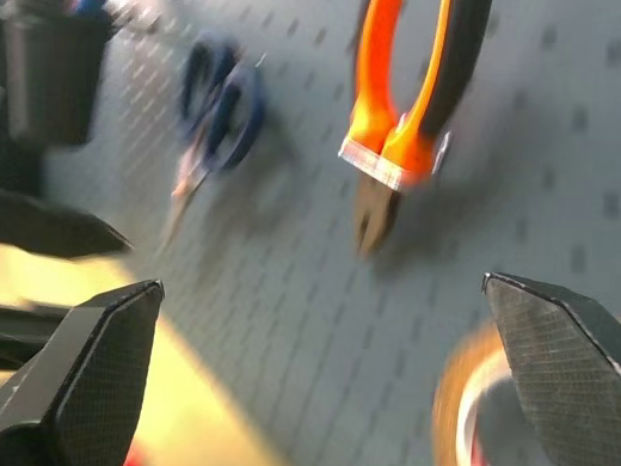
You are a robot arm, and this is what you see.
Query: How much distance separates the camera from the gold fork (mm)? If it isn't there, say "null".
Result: null
